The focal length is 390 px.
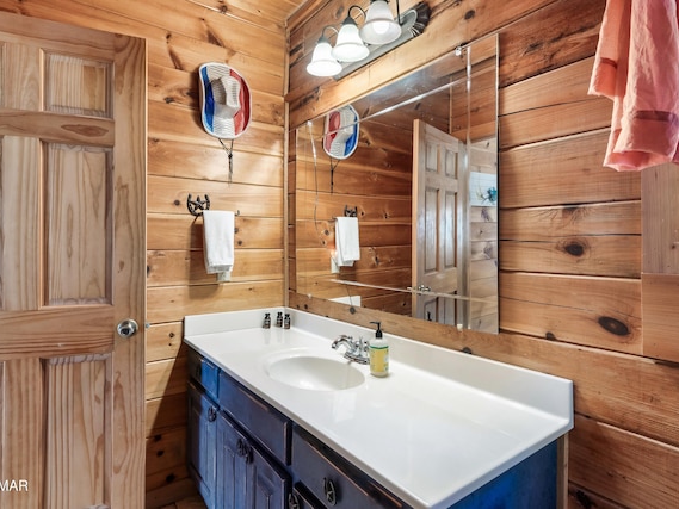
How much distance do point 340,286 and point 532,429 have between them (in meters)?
1.01

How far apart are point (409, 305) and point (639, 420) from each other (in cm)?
72

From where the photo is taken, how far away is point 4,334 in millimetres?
1329

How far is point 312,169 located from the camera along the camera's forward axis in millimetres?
1941

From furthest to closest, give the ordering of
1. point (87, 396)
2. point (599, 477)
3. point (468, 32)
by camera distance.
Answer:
1. point (87, 396)
2. point (468, 32)
3. point (599, 477)

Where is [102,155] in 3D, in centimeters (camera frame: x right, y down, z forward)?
(-85, -36, 144)

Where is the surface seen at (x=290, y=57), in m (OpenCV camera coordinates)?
(-0.26, -1.06, 2.11)

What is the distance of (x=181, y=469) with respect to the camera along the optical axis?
187 cm

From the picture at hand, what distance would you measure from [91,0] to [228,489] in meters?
2.02

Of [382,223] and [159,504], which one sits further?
[159,504]

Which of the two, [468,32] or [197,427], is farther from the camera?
[197,427]

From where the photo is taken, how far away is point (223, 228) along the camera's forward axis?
1839mm

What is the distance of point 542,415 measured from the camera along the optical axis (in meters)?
0.98

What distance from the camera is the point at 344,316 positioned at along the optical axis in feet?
5.71

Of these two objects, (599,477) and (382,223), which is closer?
(599,477)

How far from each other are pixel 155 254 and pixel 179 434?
0.86m

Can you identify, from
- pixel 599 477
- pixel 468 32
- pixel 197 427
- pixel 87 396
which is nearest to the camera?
pixel 599 477

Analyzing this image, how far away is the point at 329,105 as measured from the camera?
1.82m

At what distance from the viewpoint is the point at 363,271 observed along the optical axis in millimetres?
1642

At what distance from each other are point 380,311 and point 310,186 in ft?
2.50

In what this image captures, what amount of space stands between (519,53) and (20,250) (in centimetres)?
168

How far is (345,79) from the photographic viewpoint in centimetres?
172

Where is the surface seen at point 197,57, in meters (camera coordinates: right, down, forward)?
(-0.67, -0.93, 1.87)
